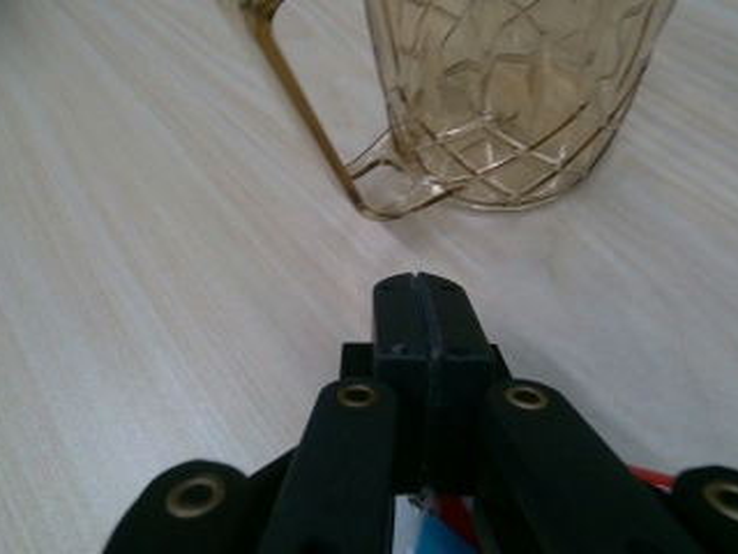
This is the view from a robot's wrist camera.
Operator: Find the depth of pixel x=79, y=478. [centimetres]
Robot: 13.6 cm
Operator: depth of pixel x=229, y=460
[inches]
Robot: 5.2 in
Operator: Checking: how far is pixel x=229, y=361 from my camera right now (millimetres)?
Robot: 146 mm
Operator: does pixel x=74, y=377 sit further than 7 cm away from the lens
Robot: yes
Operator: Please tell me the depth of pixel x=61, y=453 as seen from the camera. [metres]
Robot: 0.140 m
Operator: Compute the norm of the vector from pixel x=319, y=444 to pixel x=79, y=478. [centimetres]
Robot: 11.1 cm
